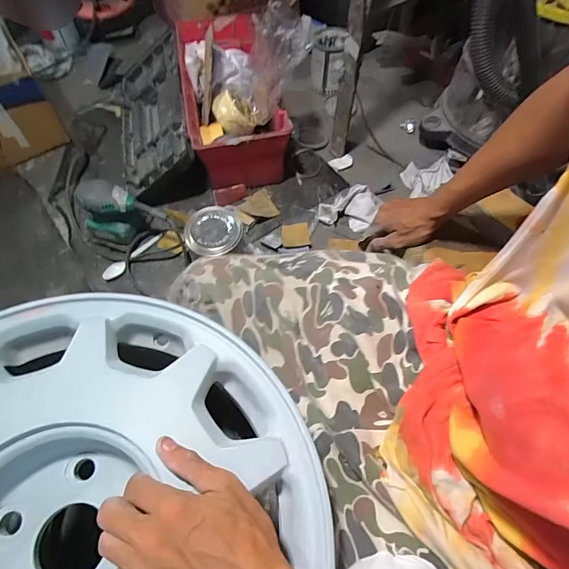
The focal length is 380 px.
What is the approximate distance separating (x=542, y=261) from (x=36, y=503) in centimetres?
49.0

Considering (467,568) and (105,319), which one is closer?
(467,568)

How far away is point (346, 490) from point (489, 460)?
5.91 inches

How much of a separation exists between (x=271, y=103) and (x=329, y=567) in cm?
80.0

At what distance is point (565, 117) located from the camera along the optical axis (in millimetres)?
359

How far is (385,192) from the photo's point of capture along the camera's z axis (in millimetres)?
910

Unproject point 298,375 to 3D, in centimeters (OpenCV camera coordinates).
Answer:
(1.6, 10.3, 43.2)

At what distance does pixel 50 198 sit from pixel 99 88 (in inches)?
17.10

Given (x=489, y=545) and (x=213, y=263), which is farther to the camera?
(x=213, y=263)

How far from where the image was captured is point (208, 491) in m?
0.292

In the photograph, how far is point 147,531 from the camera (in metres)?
0.269

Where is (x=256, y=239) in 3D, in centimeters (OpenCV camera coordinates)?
(-6.2, -9.7, 83.5)

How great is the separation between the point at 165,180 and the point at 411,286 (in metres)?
0.620

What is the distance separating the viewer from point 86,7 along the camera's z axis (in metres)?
1.156

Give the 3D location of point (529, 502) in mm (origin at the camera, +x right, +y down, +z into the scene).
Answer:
(163, 145, 255)

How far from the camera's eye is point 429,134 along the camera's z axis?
92.7 cm

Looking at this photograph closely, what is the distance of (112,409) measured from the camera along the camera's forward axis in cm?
33.7

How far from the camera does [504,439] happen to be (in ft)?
0.968

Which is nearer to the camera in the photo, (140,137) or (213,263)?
(213,263)

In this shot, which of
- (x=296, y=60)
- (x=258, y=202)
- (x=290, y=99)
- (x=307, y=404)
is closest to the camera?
(x=307, y=404)

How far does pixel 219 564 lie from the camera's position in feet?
0.853

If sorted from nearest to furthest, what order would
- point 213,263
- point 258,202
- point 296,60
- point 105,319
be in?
1. point 105,319
2. point 213,263
3. point 296,60
4. point 258,202

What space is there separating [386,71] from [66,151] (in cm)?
94.1
